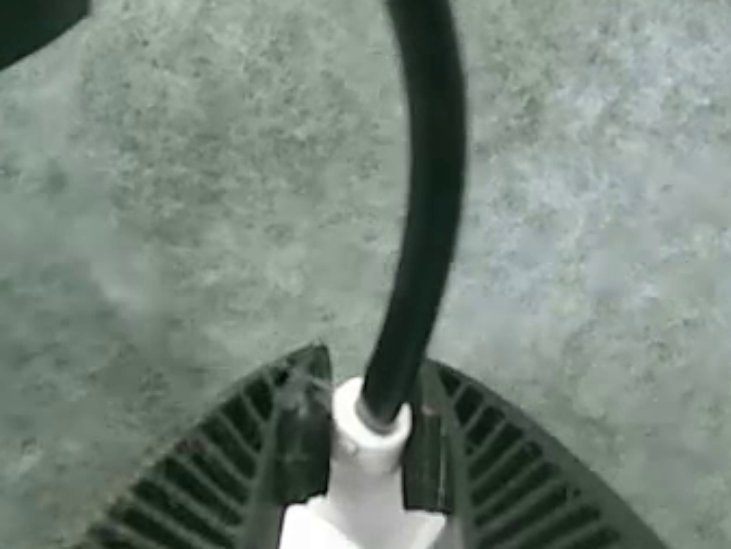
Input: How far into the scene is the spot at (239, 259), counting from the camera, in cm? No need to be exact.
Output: 19 centimetres
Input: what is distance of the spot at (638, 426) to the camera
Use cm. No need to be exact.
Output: 19 centimetres
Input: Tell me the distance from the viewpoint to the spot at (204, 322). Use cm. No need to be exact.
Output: 19 centimetres
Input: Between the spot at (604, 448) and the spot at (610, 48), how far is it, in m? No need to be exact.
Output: 0.08 metres
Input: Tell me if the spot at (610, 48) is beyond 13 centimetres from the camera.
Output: yes
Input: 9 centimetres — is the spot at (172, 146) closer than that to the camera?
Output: no
